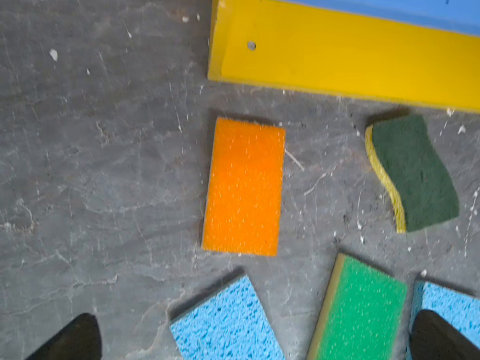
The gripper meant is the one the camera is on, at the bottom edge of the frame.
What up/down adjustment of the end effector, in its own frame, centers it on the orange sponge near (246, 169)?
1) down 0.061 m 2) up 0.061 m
1
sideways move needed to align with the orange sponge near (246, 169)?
Left 0.010 m
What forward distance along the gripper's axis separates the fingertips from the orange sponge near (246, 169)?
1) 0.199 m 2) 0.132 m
1
